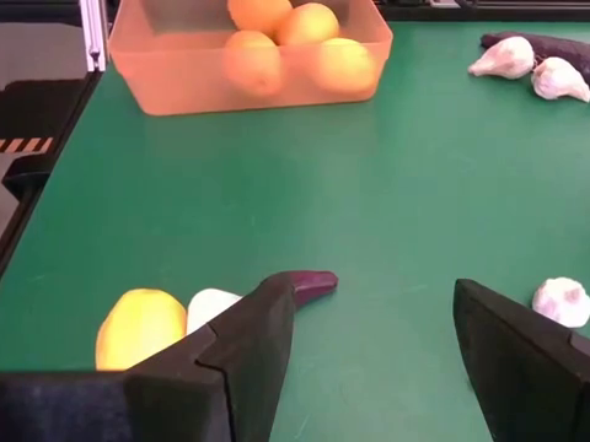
**Question:** Gripper frame: the yellow lemon located at (x=140, y=330)'s up/down offset from the tool axis?
**Answer:** down by 7.0 cm

**Question:** How far does the TCP still need to travel forward to reach the level of the yellow lemon located at (x=140, y=330)?
**Answer:** 7.7 cm

**Question:** Is the yellow lemon located at (x=140, y=330) left or right of the gripper, and by how much?
**Answer:** left by 11.5 cm

